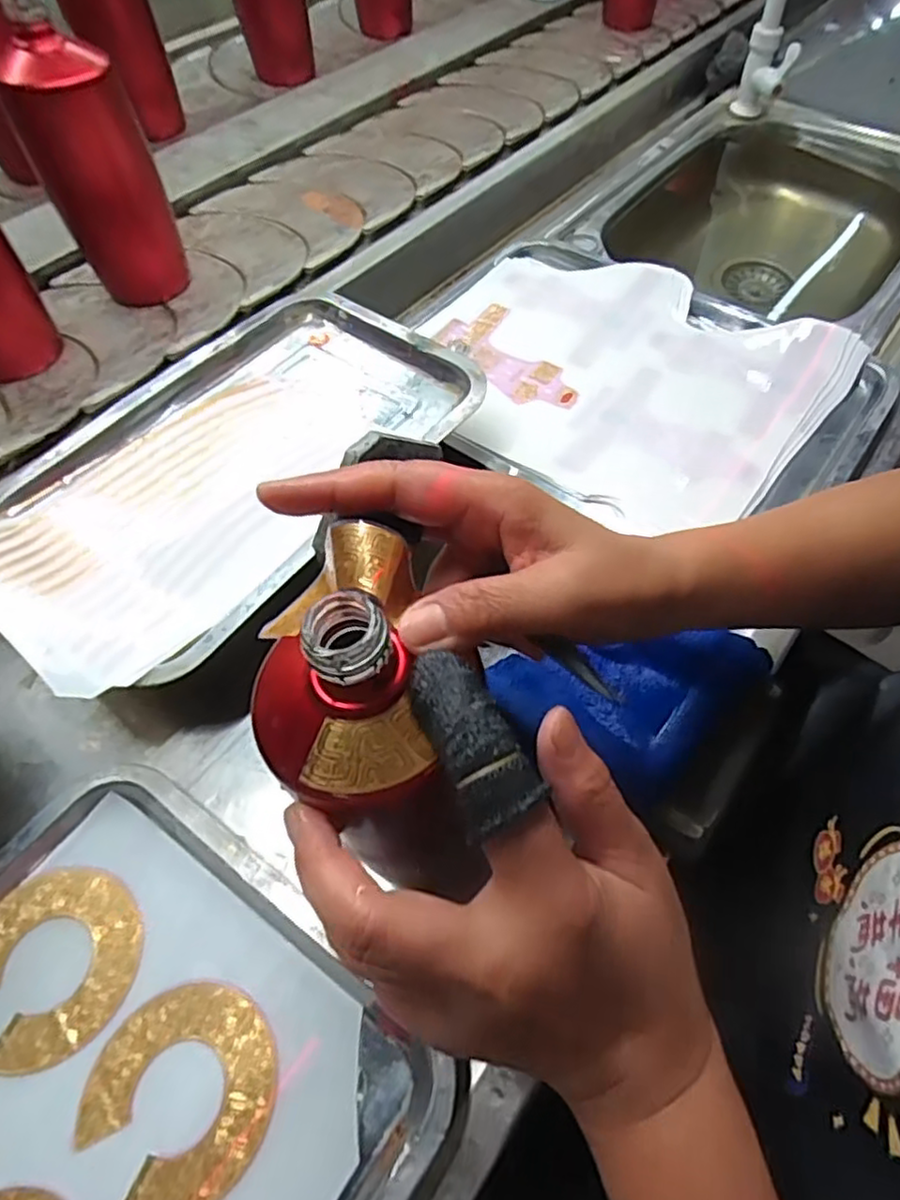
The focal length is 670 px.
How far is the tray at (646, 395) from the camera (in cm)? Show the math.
Endpoints: (422, 326), (800, 453)
Real size ≈ 32.7 cm
Apparent size = sqrt((800 - 422)^2 + (453 - 326)^2) = 399 px
Distance from the camera = focal length * real size / apparent size = 670 * 32.7 / 399 = 54.9 cm
